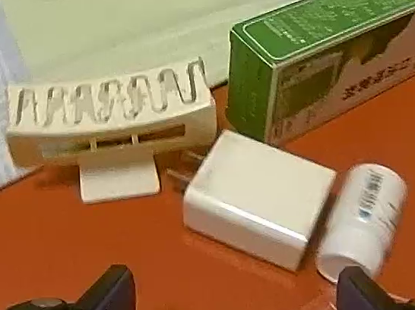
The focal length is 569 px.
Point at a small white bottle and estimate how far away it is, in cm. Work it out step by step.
Pixel: (362, 218)
Endpoints: (328, 215), (393, 235)
Apparent size = √((393 − 328)² + (235 − 215)²) = 68 px
Physical size ≈ 2.7 cm
Depth = focal length × physical size ÷ apparent size = 569 × 2.7 ÷ 68 = 22.6 cm
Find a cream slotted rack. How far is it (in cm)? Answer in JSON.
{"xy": [110, 113], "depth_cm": 22.0}
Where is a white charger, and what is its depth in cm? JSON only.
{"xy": [258, 208], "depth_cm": 21.6}
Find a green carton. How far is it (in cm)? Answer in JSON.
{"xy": [328, 59], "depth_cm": 24.4}
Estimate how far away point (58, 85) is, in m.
0.225
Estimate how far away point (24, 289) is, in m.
0.211
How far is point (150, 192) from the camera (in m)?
0.244
